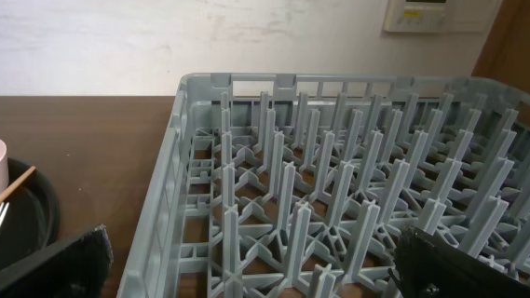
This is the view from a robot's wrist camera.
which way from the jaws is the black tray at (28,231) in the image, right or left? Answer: left
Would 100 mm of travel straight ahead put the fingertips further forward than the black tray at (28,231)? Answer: No
